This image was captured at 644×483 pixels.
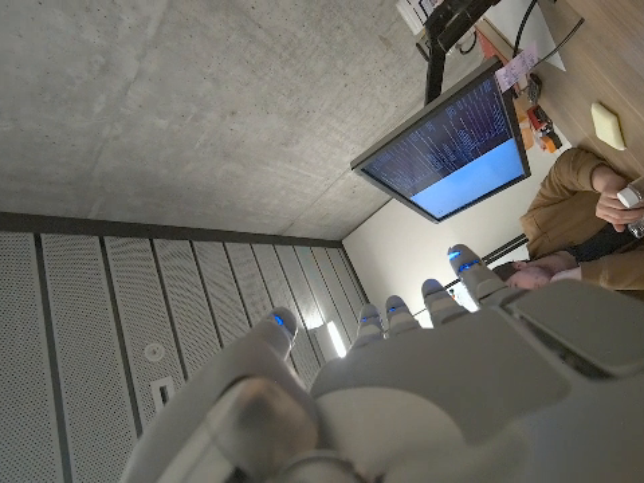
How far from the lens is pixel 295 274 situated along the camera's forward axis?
2089 millimetres

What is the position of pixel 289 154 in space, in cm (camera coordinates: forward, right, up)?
(155.8, -16.1, 40.3)

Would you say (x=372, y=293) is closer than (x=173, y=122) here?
No

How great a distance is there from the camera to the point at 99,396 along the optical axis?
1.054 m

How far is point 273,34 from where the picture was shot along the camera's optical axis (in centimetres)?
105.3

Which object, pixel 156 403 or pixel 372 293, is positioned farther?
pixel 372 293

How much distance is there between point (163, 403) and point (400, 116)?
169.1 cm

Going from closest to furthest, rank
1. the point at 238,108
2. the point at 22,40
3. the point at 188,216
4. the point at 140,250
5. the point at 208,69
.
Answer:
the point at 22,40, the point at 208,69, the point at 238,108, the point at 140,250, the point at 188,216

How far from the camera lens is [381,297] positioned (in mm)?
2481

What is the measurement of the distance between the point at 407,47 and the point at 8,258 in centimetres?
169.7

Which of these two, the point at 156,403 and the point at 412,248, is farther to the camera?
the point at 412,248

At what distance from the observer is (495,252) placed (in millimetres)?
1840

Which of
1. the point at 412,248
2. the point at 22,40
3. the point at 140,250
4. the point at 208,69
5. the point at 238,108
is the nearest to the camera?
the point at 22,40

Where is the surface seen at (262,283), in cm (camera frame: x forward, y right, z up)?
(183.4, -35.6, -24.1)

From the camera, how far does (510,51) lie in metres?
0.958

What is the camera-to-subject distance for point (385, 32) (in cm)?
121.9

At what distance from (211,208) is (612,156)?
162.8 cm

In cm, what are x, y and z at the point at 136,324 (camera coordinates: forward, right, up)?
(125.4, -75.0, -31.2)

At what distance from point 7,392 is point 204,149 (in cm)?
96.1

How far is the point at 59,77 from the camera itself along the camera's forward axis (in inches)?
36.13

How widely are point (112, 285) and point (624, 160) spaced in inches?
68.98

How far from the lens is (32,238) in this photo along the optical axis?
3.917 ft

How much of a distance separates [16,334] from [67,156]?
56.1 centimetres
